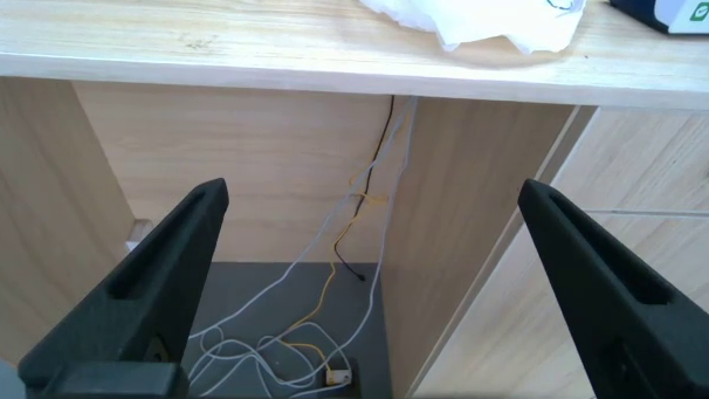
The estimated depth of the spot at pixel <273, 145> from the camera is 95.3 centimeters.
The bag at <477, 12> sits 31.7 centimeters from the camera.
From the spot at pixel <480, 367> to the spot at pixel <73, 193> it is 91.0 centimeters.
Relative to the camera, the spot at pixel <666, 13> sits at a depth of 40.9 centimeters.
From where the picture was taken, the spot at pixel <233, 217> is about 113.2 centimeters away.
